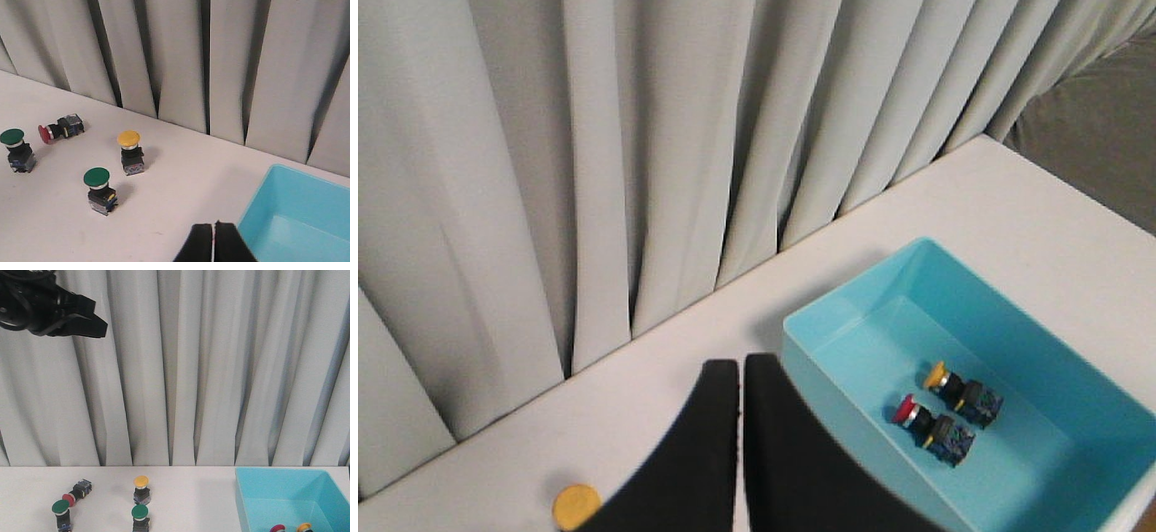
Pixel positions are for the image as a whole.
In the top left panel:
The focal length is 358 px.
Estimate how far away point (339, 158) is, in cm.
63.6
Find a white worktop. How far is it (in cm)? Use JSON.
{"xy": [68, 236], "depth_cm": 55.6}
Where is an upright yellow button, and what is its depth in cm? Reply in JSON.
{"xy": [130, 138], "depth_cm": 60.9}
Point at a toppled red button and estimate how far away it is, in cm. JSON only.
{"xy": [46, 134], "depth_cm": 68.7}
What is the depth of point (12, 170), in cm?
65.1
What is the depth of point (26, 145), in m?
0.634
